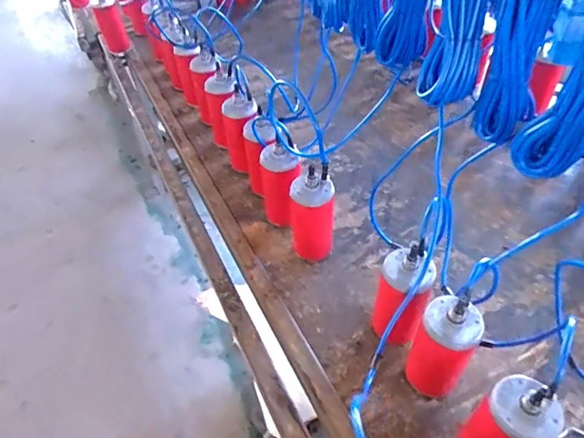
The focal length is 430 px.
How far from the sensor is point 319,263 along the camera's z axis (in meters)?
0.822

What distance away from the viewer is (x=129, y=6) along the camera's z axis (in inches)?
51.86

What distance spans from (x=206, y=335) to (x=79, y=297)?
56.7 centimetres

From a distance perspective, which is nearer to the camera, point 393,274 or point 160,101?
point 393,274

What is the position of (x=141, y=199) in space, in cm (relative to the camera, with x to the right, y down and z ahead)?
(-72.5, -9.6, 205.8)

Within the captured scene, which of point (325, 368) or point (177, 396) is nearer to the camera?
point (325, 368)

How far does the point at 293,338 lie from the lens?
71.5 cm

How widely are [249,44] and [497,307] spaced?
3.971 feet

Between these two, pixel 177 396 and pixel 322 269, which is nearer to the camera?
pixel 322 269

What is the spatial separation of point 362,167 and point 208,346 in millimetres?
891

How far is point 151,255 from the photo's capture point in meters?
1.787

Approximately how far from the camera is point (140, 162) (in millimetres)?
2146

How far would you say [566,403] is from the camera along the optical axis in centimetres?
62.8

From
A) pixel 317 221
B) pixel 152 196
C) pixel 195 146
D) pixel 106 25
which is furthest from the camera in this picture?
pixel 152 196

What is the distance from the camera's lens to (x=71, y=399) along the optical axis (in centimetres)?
147.2

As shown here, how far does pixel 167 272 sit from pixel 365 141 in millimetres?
1079

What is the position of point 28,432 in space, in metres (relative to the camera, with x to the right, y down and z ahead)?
(-0.877, 0.712, 1.420)

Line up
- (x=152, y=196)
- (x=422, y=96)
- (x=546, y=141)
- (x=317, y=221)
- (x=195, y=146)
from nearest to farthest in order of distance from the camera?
(x=546, y=141) < (x=422, y=96) < (x=317, y=221) < (x=195, y=146) < (x=152, y=196)

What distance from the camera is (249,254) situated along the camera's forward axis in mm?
865

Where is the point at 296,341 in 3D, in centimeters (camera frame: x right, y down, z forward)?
(0.7, 20.5, 71.0)

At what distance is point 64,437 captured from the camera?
4.571ft

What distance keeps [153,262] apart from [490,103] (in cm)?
152.8

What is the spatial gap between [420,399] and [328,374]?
143 millimetres
